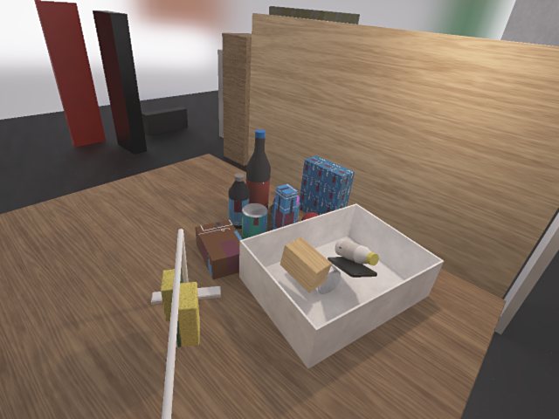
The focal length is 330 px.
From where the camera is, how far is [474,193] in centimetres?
107.2

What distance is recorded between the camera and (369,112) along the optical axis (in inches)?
47.89

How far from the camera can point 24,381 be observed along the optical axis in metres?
0.592

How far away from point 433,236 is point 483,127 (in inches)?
16.58

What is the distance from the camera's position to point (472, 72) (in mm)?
960

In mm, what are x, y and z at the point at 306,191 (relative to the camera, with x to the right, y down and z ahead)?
(92, -62, 1118)

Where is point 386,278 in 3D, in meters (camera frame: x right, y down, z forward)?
(0.294, 0.191, 0.894)

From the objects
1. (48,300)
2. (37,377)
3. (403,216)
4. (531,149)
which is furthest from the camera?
(403,216)

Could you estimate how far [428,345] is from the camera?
2.379 ft

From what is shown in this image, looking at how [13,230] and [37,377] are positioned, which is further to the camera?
[13,230]

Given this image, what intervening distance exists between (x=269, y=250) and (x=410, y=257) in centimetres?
37.7

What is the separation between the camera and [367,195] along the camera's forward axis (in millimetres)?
1350

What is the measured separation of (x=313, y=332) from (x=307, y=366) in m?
0.103

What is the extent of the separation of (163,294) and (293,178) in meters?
1.078

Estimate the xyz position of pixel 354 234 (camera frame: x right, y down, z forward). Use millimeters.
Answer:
(237, 79, 1033)

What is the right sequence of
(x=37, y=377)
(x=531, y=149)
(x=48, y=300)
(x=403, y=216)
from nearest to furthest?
(x=37, y=377), (x=48, y=300), (x=531, y=149), (x=403, y=216)

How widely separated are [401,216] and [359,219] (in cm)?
36.7

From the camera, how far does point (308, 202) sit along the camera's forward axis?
112.6 cm

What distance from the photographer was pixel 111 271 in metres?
0.842

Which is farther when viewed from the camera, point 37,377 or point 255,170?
point 255,170

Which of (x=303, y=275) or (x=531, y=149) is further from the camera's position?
(x=531, y=149)

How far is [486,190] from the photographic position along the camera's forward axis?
104.5cm

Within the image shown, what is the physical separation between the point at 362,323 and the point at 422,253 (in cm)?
26.6
